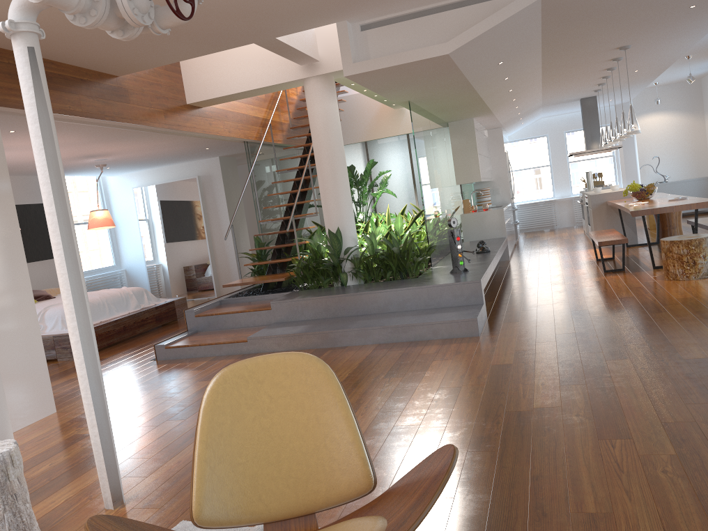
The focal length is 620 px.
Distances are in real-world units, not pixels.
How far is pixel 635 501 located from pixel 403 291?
365 centimetres

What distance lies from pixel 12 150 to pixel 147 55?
2582mm

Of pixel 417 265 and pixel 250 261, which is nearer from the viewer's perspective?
pixel 417 265

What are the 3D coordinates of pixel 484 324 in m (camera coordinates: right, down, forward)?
(1.15, 0.52, 5.43)

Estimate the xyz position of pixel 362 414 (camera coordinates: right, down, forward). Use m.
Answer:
(0.05, 0.86, 3.56)

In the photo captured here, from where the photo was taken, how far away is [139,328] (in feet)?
25.1

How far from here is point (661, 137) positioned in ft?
42.4

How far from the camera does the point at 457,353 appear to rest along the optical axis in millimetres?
4589

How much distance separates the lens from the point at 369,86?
5.77 metres

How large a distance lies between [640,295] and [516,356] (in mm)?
2056

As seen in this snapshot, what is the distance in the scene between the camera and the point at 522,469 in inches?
102

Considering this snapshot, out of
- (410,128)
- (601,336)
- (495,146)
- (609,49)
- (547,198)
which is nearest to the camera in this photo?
(601,336)

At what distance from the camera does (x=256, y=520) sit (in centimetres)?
186

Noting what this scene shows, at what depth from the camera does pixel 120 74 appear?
225 inches

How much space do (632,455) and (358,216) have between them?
7000mm

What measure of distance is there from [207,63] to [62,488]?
4.88 m

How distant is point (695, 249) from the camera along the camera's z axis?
5970 millimetres

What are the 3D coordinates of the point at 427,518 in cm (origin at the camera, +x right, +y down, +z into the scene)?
(27, 95, 231)

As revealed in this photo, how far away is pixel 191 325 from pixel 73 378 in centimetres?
125

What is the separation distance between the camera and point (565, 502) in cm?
228

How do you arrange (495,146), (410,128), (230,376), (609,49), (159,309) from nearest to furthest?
(230,376), (609,49), (159,309), (410,128), (495,146)

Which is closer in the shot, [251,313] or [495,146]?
[251,313]

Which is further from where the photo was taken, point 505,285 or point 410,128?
point 410,128
